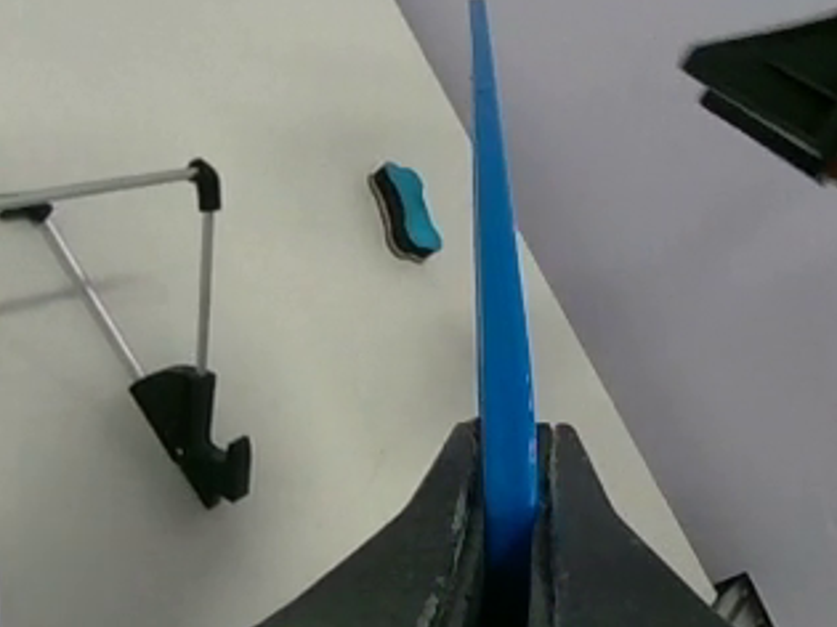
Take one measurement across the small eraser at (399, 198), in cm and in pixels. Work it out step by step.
Actual size ≈ 7.6 cm
Opposite edges: (387, 162), (420, 261)
Size in pixels = √((420 - 387)² + (261 - 162)²) = 104 px
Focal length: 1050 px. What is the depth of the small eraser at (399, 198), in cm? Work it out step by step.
Depth = focal length · actual size / size in pixels = 1050 · 7.6 / 104 = 76.7 cm
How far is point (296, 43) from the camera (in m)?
0.769
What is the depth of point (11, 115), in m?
0.516
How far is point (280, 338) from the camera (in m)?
0.604
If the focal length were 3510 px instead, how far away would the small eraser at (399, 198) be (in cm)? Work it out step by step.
Depth = focal length · actual size / size in pixels = 3510 · 7.6 / 104 = 256.5 cm
